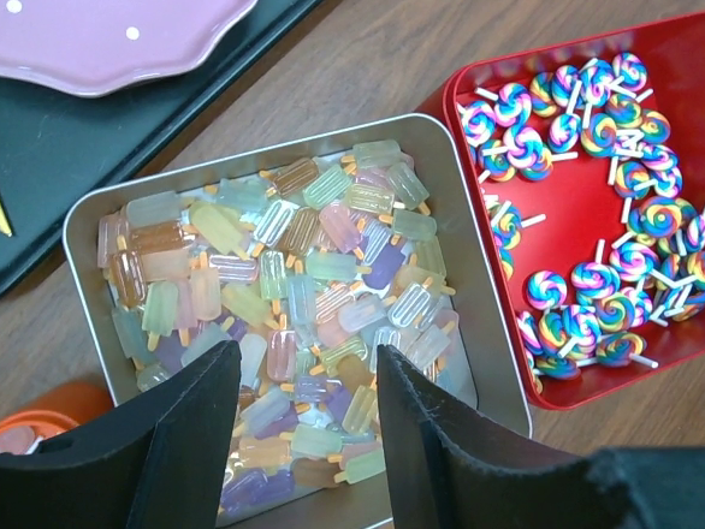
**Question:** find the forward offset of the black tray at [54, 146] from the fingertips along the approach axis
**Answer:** 13.2 centimetres

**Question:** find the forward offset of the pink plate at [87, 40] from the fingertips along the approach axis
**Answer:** 16.7 centimetres

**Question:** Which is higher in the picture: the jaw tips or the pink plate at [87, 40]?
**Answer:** the pink plate at [87, 40]

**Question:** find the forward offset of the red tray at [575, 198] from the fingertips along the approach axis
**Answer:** 15.8 centimetres

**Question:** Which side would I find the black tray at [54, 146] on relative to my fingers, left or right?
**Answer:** left

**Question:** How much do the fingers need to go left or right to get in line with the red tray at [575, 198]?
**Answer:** right by 16.7 centimetres

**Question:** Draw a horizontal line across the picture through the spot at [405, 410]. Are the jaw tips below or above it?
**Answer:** above

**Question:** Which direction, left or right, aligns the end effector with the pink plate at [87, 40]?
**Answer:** left

